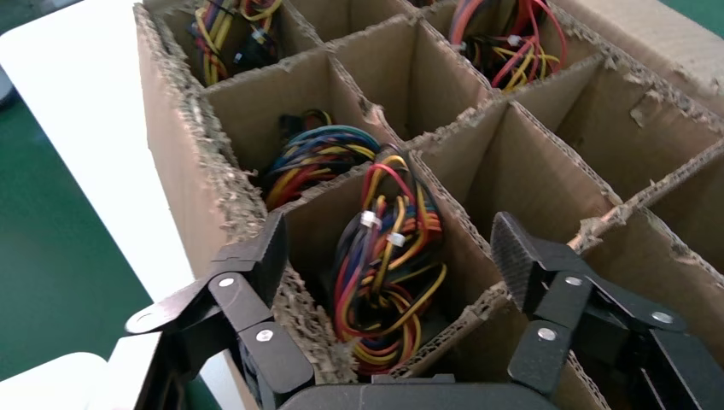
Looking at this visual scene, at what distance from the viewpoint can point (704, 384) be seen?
0.074m

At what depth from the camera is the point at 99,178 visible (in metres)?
0.511

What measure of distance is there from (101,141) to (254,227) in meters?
0.515

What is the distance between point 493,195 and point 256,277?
0.203 metres

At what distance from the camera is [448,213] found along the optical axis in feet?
0.651

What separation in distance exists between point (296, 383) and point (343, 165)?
0.490ft

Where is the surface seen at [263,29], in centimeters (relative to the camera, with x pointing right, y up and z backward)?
(-7.5, 13.4, -27.6)

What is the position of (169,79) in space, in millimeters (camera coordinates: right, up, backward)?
(-112, 74, -212)

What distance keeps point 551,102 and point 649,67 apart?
0.192 ft

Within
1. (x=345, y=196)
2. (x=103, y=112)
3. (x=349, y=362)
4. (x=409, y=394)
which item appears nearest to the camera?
(x=409, y=394)

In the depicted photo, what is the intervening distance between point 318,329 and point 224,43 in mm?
219

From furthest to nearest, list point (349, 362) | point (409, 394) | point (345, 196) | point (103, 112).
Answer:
point (103, 112)
point (345, 196)
point (349, 362)
point (409, 394)

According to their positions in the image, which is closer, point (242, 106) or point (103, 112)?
point (242, 106)

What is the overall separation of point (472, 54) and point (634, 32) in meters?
0.102

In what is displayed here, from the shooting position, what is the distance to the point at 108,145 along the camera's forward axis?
53.6 centimetres

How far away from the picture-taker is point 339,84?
0.800ft

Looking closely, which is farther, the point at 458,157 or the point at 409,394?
the point at 458,157

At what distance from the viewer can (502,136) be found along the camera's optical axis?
9.46 inches

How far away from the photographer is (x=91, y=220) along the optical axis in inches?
41.58

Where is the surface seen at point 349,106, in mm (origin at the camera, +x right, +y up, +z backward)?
(-10, 67, -243)

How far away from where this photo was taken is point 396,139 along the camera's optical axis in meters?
0.214

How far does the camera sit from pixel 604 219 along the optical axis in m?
0.182

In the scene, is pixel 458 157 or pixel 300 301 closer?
pixel 300 301
